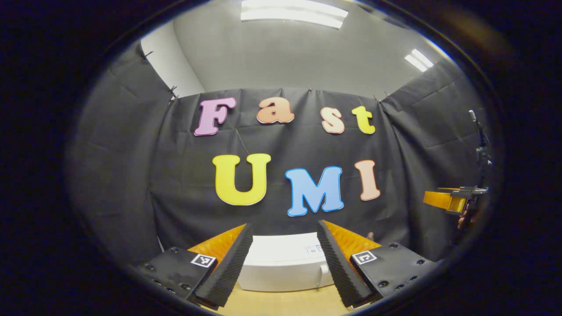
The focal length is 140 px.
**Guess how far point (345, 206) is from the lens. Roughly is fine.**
Close to 30in.

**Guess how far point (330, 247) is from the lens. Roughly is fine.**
Close to 4in.

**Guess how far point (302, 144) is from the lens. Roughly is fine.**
Close to 34in.

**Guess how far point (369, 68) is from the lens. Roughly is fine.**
Close to 59in.

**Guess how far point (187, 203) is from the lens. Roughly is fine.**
Close to 26in.

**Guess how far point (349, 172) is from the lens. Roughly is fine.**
Close to 33in.

